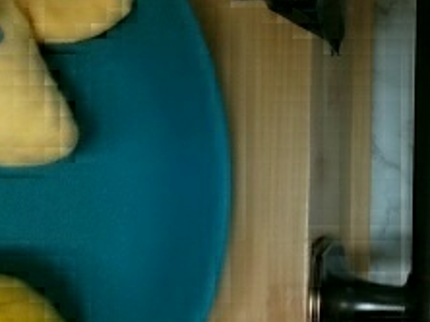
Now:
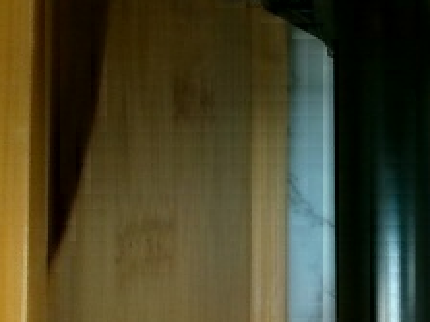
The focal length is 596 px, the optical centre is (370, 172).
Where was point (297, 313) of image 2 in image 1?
[374, 221]
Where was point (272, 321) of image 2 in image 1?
[362, 222]
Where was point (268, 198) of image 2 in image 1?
[360, 149]
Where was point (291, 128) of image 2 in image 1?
[372, 106]
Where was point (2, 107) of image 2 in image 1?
[296, 107]
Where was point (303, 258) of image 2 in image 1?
[378, 187]
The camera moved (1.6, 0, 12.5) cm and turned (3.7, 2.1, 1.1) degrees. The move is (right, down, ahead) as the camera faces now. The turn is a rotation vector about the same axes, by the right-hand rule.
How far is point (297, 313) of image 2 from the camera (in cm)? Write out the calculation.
In image 1: (374, 221)
Lens distortion: small
Corrected for the turn = (374, 221) rotated by (-3.7, -2.1, -1.1) degrees = (353, 260)
Disparity in x = 353 - 297 = 56 px
Pixels from centre = 353 - 370 = -17 px
Depth = (focal length * move right - pixels from centre * move ahead) / disparity = (596 * 1.6 - (-17) * 12.5) / 56 = (953.6 - (-212.5)) / 56 = 1166.1 / 56 = 20.8 cm
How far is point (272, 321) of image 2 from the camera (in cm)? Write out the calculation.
In image 1: (362, 222)
Lens distortion: small
Corrected for the turn = (362, 222) rotated by (-3.7, -2.1, -1.1) degrees = (341, 261)
Disparity in x = 341 - 272 = 69 px
Pixels from centre = 341 - 370 = -29 px
Depth = (focal length * move right - pixels from centre * move ahead) / disparity = (596 * 1.6 - (-29) * 12.5) / 69 = (953.6 - (-362.5)) / 69 = 1316.1 / 69 = 19.1 cm
